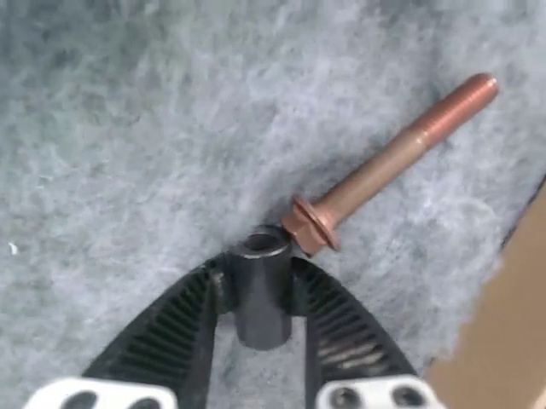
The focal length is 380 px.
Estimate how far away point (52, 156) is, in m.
0.102
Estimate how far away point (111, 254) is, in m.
0.114
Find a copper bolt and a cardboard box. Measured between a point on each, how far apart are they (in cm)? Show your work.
Copper bolt: at (311, 223), depth ≈ 12.2 cm
Cardboard box: at (496, 371), depth ≈ 13.7 cm
Difference across the image ≈ 8.5 cm
Depth difference = 13.7 − 12.2 = 1.5 cm
Distance = √(difference across the image² + depth difference²) = √(8.5² + 1.5²) = 8.6 cm
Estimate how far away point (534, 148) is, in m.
0.150
